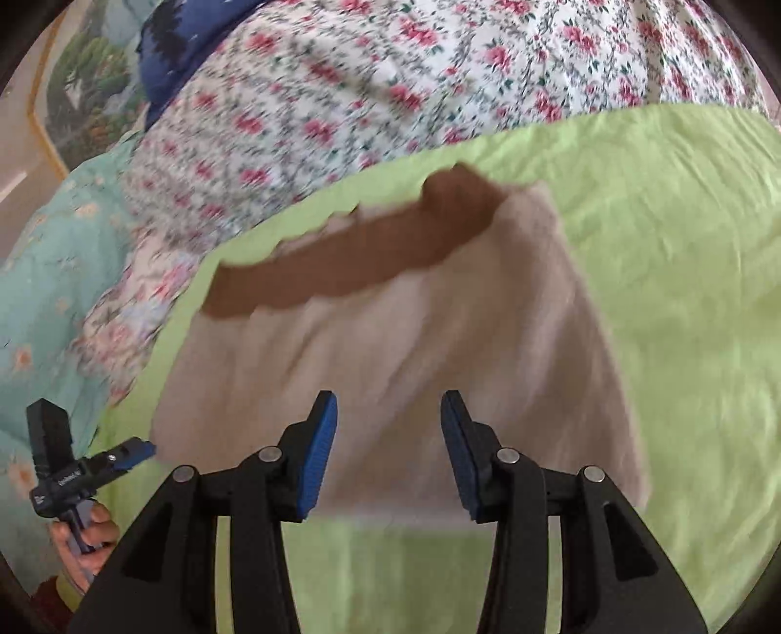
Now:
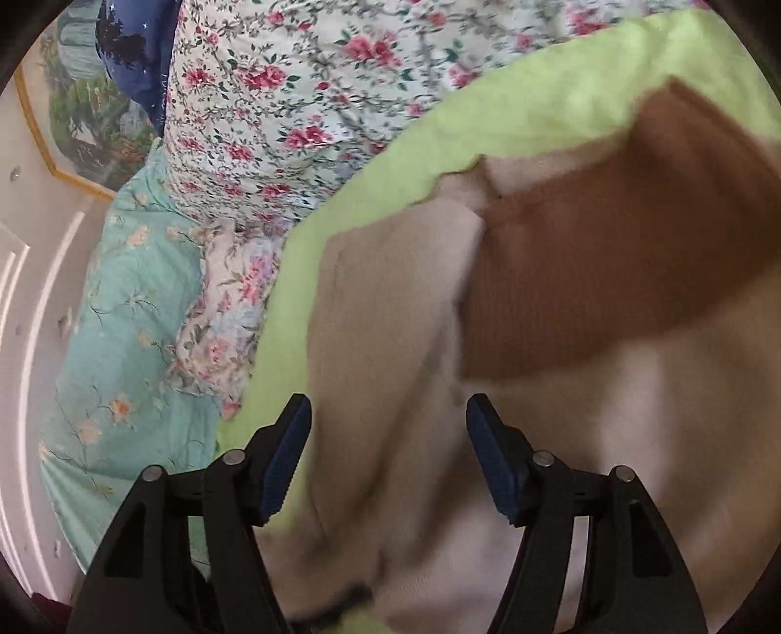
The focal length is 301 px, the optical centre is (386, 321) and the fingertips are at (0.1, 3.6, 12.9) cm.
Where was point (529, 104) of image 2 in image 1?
[397, 182]
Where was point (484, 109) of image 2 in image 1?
[371, 183]
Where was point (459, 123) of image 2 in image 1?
[353, 190]
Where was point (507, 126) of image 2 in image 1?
[379, 194]
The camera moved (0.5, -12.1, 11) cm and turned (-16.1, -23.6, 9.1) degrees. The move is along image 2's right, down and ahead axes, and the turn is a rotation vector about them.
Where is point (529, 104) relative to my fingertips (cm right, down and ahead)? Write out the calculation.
Match in image 1: (397, 182)
Lens distortion: too large to triangulate
Depth: about 16.0 cm
Right of the camera: about 10.6 cm
Down from the camera: about -16.1 cm
From the fingertips = (right, down, depth) - fingertips = (10.6, -16.1, 16.0) - (0.1, 3.6, 12.9) = (10.5, -19.7, 3.1) cm
Between the fingers? no
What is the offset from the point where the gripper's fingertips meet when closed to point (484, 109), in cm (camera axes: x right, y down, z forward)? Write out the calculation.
Match in image 1: (371, 183)
Lens distortion: too large to triangulate
Depth: about 19.3 cm
Right of the camera: about 8.1 cm
Down from the camera: about -17.5 cm
From the fingertips = (right, down, depth) - fingertips = (8.1, -17.5, 19.3) - (0.1, 3.6, 12.9) = (8.0, -21.1, 6.4) cm
Between the fingers? no
